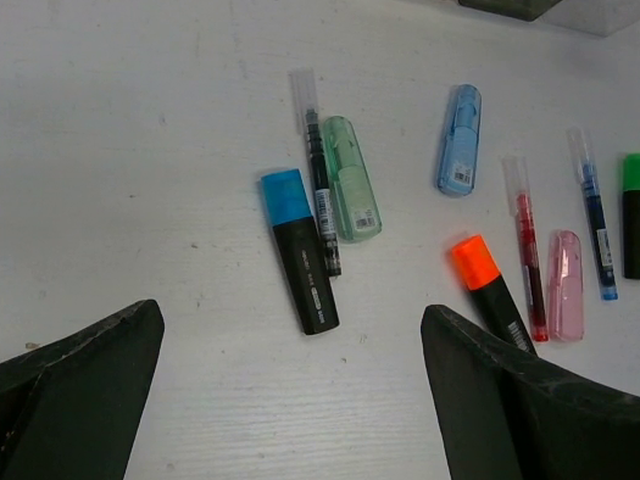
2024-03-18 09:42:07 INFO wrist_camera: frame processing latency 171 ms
By how much does the camera's distance to the surface at 633,319 exceed its distance to the surface at 222,252 (mm)? Roughly is fine.
Answer:
100
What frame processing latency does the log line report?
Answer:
The reported frame processing latency is 171 ms.
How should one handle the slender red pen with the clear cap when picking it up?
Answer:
It should be grasped gently across the middle of its barrel, with the jaws closing on its narrow sides.
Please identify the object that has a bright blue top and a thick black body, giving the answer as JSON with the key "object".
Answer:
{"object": "highlighter"}
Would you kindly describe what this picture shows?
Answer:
The picture shows several pens and markers in various colours lying on a white surface, with two dark gripper fingers visible at the lower edge.
Tell me the distance between the camera and the orange-capped highlighter at 477,267. Use mm. Roughly is fine.
Answer:
337
Compute the norm of the vector from the surface at 270,296 to the orange-capped highlighter at 477,267. Use mm. Roughly is fine.
Answer:
147
Using depth, how far is the surface at 222,252 from the surface at 218,255 (mm)? Roughly is fine.
Answer:
3
